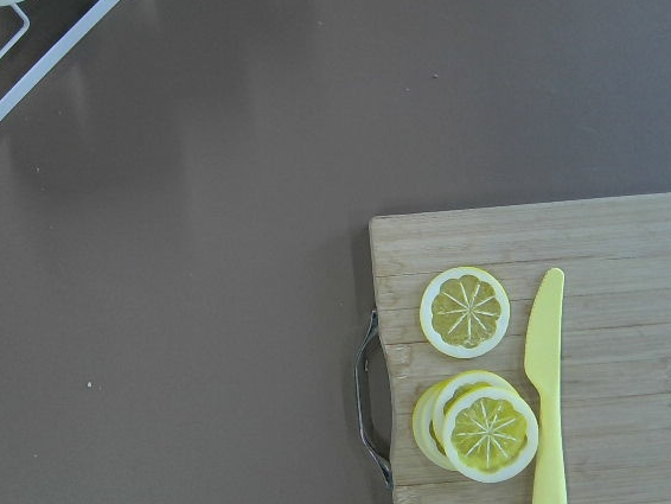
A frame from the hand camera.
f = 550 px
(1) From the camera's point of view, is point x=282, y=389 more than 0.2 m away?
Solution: yes
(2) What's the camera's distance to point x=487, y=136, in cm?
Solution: 38.4
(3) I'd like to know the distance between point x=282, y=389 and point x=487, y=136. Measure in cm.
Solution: 22.3
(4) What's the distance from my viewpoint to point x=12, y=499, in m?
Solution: 0.361
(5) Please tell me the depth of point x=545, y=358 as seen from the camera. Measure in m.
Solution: 0.351
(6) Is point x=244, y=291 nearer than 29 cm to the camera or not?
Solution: no
